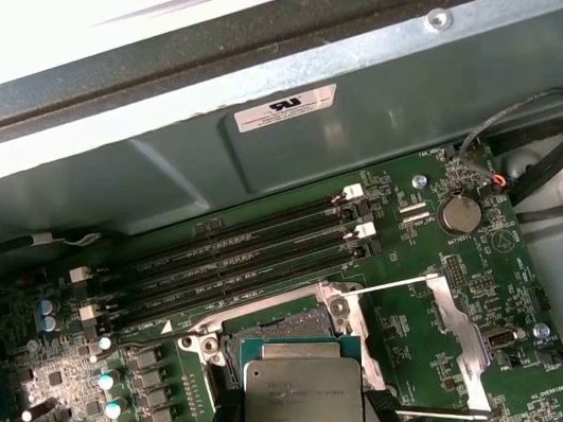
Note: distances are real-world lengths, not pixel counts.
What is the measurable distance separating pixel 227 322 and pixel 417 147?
0.14 m

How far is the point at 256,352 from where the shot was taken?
0.487 ft

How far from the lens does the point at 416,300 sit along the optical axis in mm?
223

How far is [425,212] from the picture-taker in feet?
0.76

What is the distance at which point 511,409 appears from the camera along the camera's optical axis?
214mm

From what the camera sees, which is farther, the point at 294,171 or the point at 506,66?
the point at 294,171

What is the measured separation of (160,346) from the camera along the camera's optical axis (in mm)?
222

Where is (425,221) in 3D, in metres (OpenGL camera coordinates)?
(0.078, -0.006, -0.230)

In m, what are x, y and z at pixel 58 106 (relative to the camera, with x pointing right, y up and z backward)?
(-0.045, 0.021, -0.085)

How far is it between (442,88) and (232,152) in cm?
7.6

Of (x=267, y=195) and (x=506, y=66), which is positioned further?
(x=267, y=195)

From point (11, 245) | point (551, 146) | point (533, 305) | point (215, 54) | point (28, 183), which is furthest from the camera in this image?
point (551, 146)

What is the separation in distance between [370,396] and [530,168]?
179 mm

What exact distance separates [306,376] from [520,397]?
0.14 meters

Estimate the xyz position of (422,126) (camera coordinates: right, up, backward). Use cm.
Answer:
(6.3, 3.7, -18.9)

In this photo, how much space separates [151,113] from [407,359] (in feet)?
0.62

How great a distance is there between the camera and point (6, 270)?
218mm

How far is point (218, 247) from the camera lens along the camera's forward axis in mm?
228

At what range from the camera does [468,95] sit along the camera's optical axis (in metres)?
0.16

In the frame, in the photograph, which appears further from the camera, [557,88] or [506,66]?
[557,88]

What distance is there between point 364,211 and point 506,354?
0.345 feet

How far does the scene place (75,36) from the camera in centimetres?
26.5

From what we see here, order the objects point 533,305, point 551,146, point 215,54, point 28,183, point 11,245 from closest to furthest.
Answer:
point 215,54, point 28,183, point 11,245, point 533,305, point 551,146
